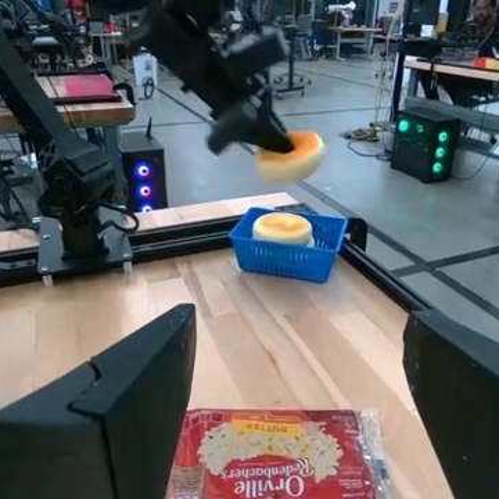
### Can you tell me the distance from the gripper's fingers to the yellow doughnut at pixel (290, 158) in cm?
41.5

